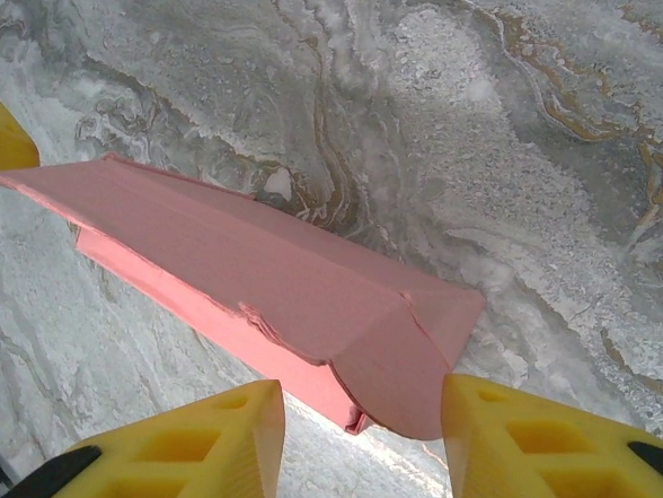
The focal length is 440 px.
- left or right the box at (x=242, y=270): left
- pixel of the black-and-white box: black-and-white box not visible
